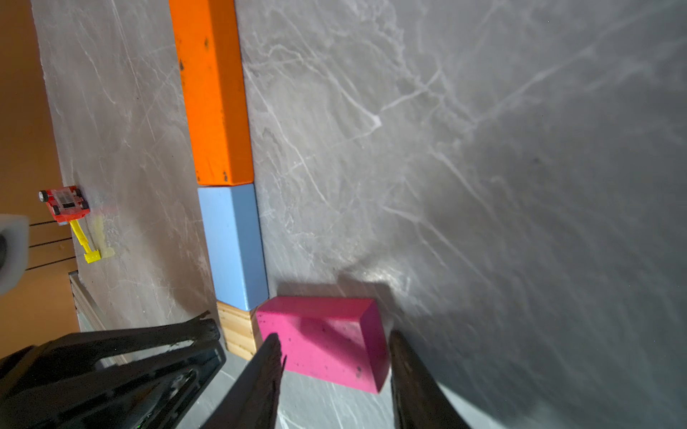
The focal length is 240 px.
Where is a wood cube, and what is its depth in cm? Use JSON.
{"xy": [238, 331], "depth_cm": 13.1}
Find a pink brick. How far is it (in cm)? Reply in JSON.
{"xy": [326, 341], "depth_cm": 9.7}
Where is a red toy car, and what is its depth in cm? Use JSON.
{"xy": [64, 202], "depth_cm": 27.8}
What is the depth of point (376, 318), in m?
0.096
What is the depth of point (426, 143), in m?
0.077
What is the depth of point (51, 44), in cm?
25.1
